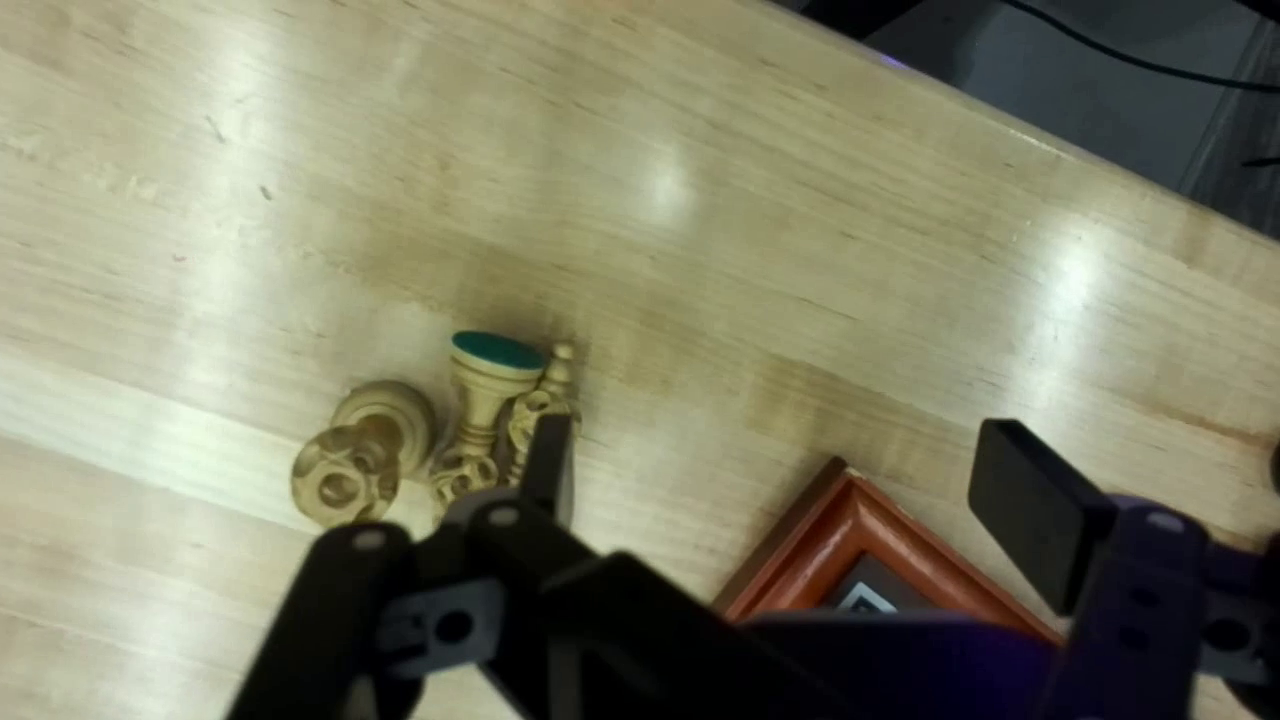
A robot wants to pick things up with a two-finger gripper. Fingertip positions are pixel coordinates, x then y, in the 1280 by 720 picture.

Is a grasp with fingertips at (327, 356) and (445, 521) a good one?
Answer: Yes

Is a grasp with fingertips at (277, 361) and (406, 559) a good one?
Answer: Yes

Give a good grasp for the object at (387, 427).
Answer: [[353, 327], [473, 530]]

